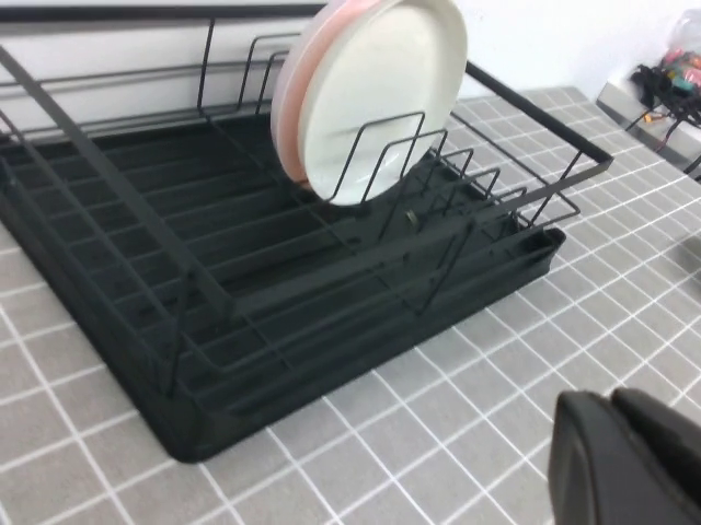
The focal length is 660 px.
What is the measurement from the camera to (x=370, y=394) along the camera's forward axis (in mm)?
445

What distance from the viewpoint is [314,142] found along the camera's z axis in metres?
0.513

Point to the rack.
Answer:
(220, 284)

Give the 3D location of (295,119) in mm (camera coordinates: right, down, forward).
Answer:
(-38, -111, 483)

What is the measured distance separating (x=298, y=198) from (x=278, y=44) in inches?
6.18

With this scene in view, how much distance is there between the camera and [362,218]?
569 millimetres

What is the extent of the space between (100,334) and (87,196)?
0.136 metres

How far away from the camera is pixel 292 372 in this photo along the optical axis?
1.360ft

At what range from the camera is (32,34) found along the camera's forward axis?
478mm

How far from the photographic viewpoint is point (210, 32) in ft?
1.820

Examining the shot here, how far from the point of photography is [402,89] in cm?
54.5

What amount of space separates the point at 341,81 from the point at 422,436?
26.3cm

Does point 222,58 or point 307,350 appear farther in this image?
point 222,58

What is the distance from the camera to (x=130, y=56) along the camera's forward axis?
53.6 cm

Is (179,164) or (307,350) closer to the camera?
(307,350)

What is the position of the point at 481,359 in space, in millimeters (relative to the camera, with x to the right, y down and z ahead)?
(103, 67, 505)

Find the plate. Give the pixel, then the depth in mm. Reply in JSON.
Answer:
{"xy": [378, 98], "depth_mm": 534}

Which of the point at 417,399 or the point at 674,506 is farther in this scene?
the point at 417,399

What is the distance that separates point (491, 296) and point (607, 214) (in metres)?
0.273
